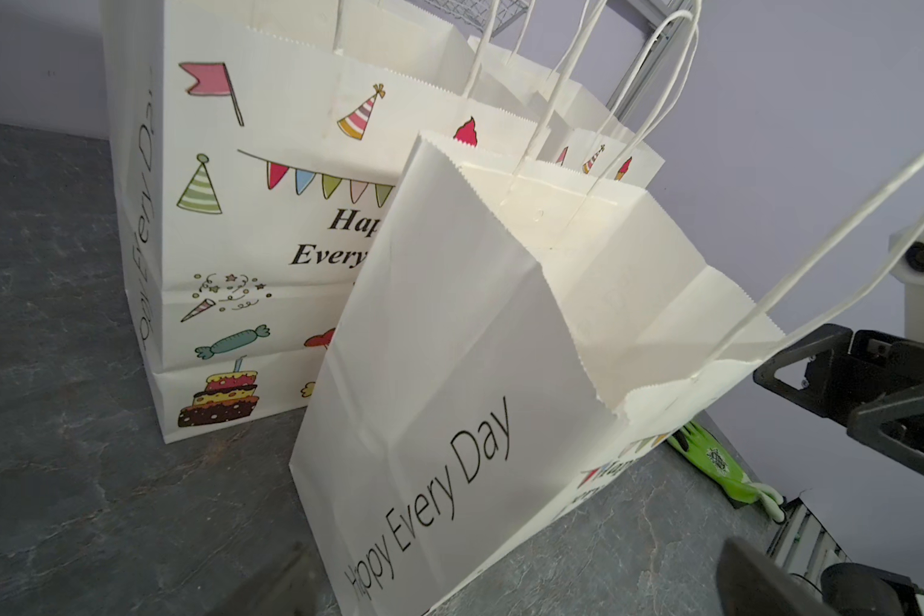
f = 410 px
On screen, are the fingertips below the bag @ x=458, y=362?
yes
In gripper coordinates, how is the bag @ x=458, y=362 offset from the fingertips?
21 millimetres left / 2 millimetres up / 81 millimetres forward
